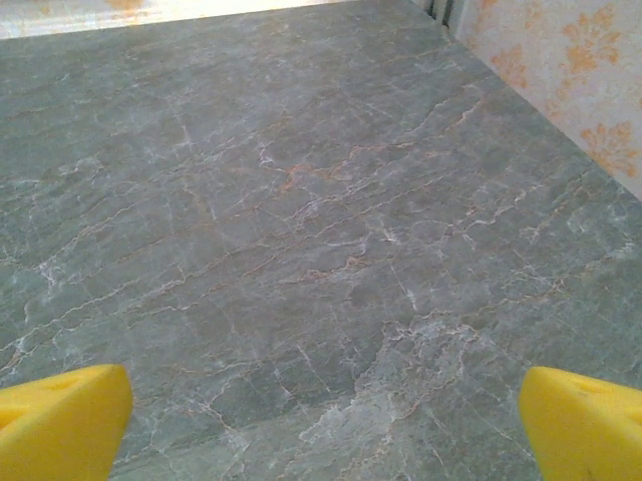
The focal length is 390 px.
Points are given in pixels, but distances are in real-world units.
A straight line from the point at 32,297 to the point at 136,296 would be 2.1 inches long.
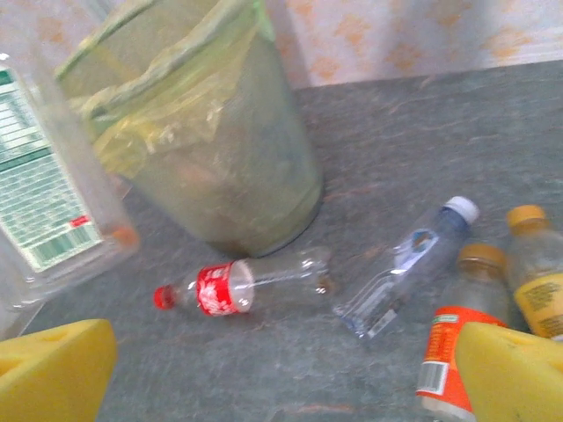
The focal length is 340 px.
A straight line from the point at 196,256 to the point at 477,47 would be 20.5 inches long.
